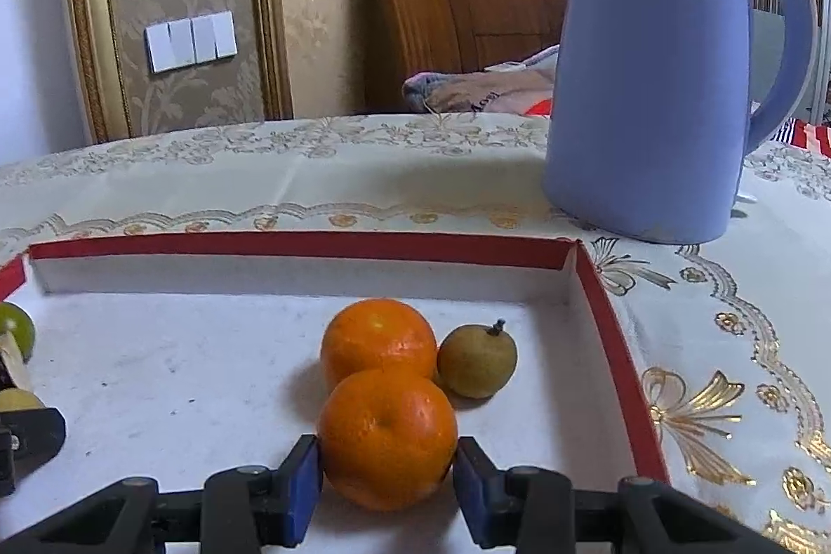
Set the gripper width for the orange at pixel (388, 424): how wide is it?
3.6 centimeters
If you measured straight from the small brownish fruit at pixel (478, 357) to the embroidered cream cloth at pixel (806, 399) with a ruler, what would you get?
16.6 centimeters
